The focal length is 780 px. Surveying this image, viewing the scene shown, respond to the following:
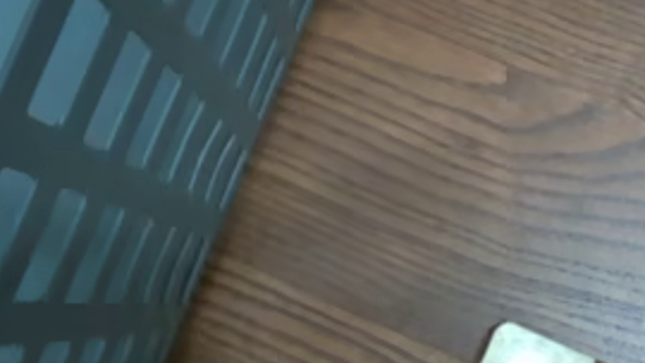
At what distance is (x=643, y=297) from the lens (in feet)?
1.004

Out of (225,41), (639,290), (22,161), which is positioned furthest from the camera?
(639,290)

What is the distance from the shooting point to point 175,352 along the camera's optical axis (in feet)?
1.112

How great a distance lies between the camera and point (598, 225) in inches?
12.42

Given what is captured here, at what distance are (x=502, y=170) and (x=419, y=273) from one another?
0.057 metres

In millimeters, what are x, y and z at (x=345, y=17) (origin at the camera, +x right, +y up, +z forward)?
(11, 71, 353)

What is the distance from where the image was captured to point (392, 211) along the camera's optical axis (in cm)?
33.2

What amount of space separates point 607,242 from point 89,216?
0.696ft

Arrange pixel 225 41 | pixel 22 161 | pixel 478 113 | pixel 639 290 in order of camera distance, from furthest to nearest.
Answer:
pixel 478 113
pixel 639 290
pixel 225 41
pixel 22 161

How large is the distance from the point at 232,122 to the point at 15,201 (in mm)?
123

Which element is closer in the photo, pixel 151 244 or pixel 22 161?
pixel 22 161

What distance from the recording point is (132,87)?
192 millimetres

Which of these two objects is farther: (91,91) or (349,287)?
(349,287)

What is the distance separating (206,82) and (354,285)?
0.411 ft

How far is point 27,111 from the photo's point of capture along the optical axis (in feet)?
0.506

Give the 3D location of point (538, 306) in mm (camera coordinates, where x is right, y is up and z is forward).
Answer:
(91, -52, 313)

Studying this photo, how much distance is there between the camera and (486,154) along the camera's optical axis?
0.330 m

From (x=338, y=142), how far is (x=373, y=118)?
1.9cm

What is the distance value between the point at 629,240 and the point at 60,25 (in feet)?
0.792

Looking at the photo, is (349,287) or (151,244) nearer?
(151,244)

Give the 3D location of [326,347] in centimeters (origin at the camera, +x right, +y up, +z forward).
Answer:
(0.2, -7.0, 32.6)

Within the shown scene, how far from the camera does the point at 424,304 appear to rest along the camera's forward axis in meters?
0.322

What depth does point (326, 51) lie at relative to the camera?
351mm
